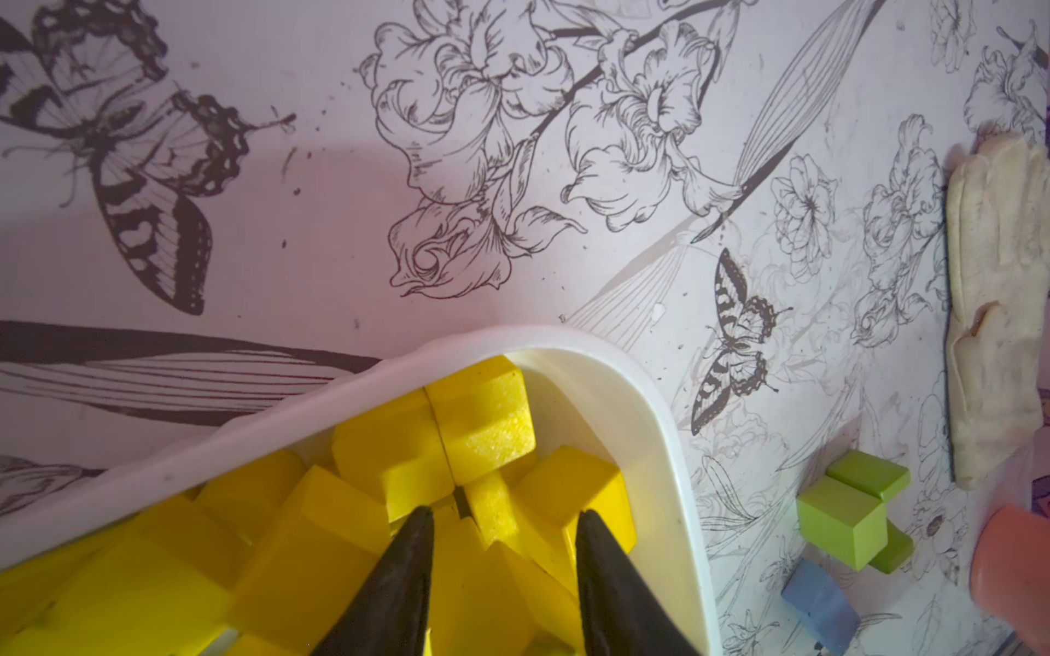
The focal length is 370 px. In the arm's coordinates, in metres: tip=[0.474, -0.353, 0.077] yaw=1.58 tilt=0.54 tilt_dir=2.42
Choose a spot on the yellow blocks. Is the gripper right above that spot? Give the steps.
Yellow blocks: at (483, 420)
Spot straight below the gripper: (479, 485)
Offset right in the picture ≈ 0.001 m
Offset up in the picture ≈ 0.020 m
Picture right, in the arm's axes = (cos(yaw), sin(yaw)) = (cos(1.58), sin(1.58)) = (-0.009, 1.000)
Picture up, in the arm's axes = (-sin(yaw), cos(yaw)) = (-1.000, -0.009)
Move = offset right · picture right + offset up · picture up = 0.001 · (-0.009, 1.000) + 0.020 · (-1.000, -0.009) = (-0.020, 0.001) m
Target = tip + move = (0.474, -0.353) + (-0.020, 0.001) = (0.454, -0.352) m
Distance to move = √((-0.020)² + 0.001²) = 0.02002 m
Lined up (within 0.02 m)? 0.02002 ≥ 0.02, so no
